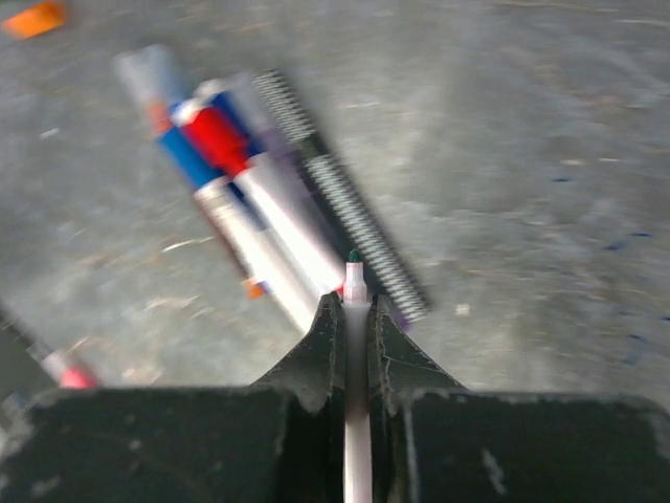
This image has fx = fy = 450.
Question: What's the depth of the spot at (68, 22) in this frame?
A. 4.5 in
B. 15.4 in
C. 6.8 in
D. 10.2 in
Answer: D.

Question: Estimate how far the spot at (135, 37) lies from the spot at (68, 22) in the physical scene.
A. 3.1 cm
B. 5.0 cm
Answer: B.

